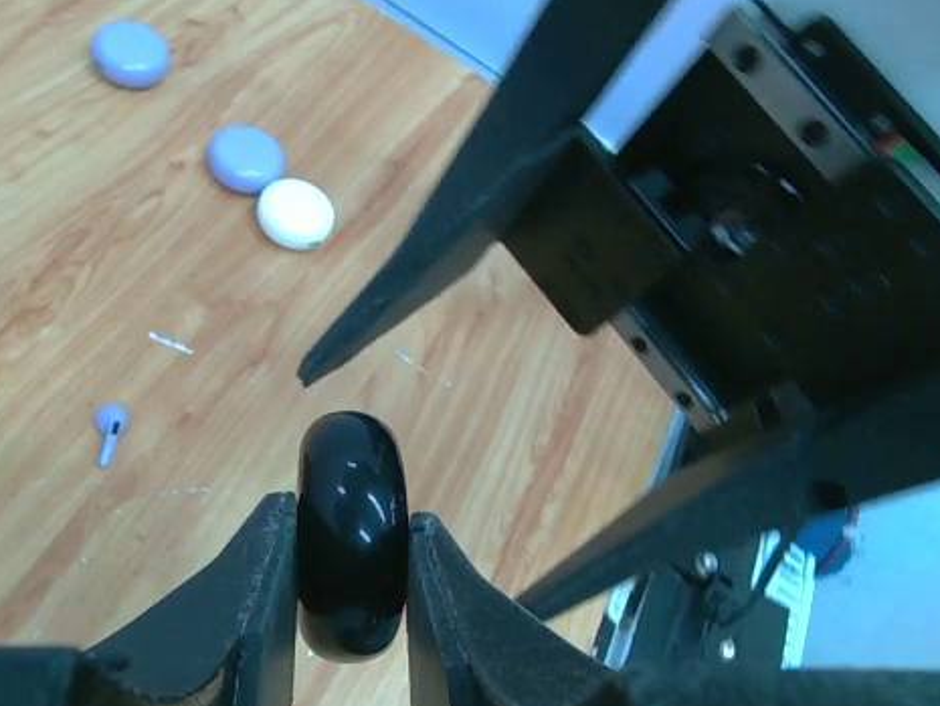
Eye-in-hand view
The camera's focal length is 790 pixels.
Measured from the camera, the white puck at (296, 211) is 50 cm away.
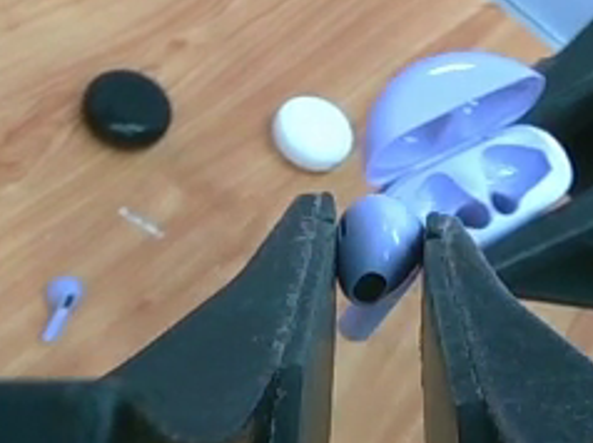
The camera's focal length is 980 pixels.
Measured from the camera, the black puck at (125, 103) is 52 cm away.
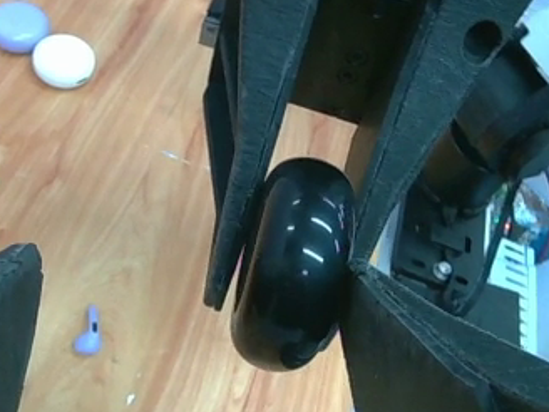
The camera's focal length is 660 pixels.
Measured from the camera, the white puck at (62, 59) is 52 cm away.
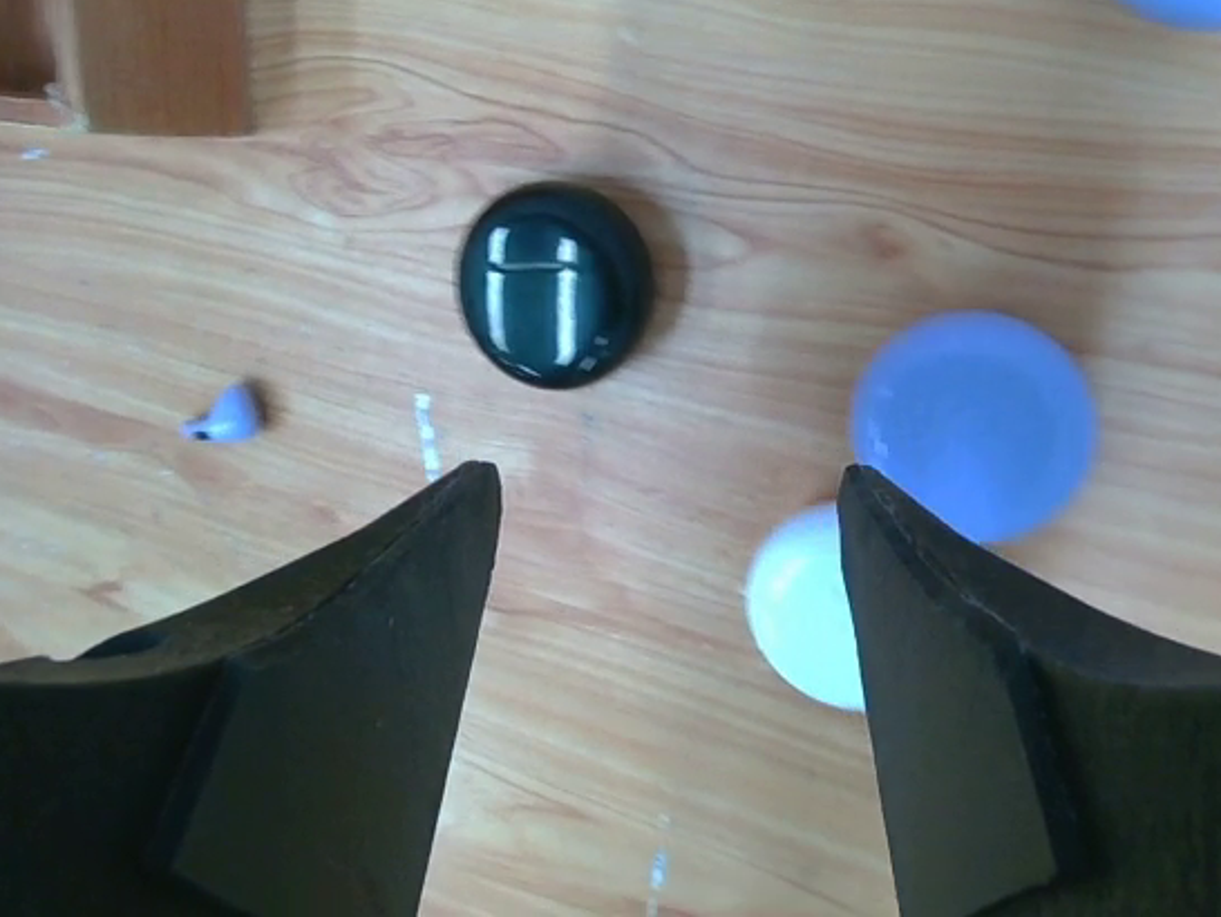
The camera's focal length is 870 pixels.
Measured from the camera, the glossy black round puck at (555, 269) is 19 cm away.
